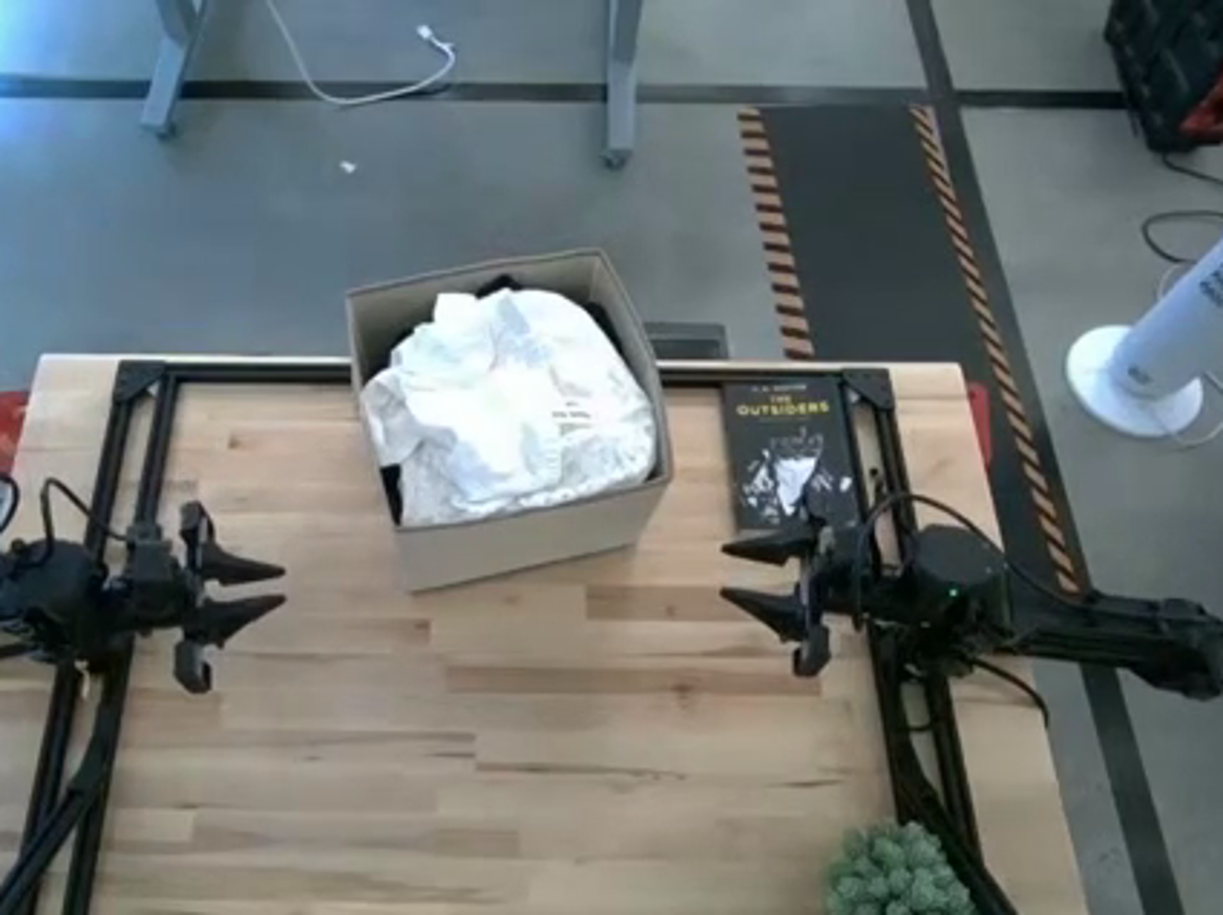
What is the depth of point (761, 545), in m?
0.899
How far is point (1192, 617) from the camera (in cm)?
85.4
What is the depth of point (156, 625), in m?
0.862
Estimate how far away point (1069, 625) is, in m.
0.855
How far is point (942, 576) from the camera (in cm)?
79.0
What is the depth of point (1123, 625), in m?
0.853
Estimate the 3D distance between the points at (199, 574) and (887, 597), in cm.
65.4
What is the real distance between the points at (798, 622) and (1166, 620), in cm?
35.0
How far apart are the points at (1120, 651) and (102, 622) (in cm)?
98.9
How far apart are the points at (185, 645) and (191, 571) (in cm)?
8.3
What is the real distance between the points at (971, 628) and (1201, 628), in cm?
22.2
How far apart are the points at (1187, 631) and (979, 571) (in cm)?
24.3
